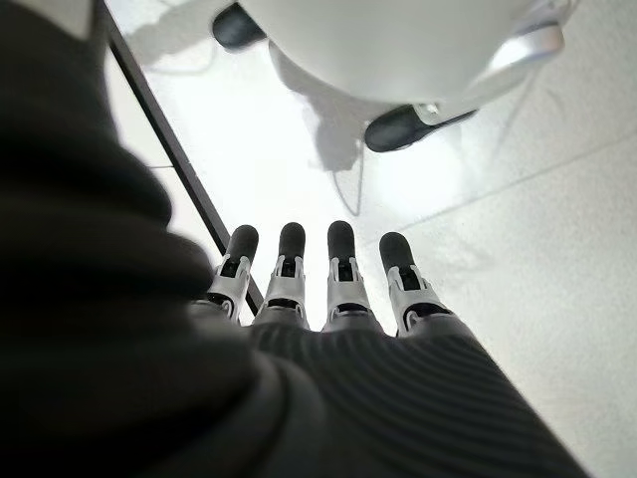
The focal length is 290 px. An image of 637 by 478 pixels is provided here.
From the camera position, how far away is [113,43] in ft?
1.990

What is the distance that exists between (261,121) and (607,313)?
2.332 ft

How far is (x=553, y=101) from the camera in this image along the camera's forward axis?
450 mm

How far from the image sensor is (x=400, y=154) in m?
0.545

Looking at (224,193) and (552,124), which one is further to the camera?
(224,193)

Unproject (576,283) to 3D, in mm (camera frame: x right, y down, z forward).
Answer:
(483, 73, 502)

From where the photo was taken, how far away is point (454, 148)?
1.689 feet

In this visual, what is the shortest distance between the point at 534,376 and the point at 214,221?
2.274 feet

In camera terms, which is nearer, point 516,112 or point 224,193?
point 516,112

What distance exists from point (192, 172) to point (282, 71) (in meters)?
0.275

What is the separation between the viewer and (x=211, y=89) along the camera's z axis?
623 millimetres

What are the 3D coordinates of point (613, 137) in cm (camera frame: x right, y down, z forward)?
(48.2, -15.4, 43.6)

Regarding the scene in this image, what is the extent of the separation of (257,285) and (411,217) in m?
0.350

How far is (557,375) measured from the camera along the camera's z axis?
541mm

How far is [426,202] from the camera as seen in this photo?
0.549m

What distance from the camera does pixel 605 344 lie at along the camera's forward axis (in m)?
0.508

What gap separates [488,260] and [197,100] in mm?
653

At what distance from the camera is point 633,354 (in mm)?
498

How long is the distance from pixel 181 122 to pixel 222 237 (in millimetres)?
265

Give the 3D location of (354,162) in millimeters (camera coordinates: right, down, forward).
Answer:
(120, -150, 573)
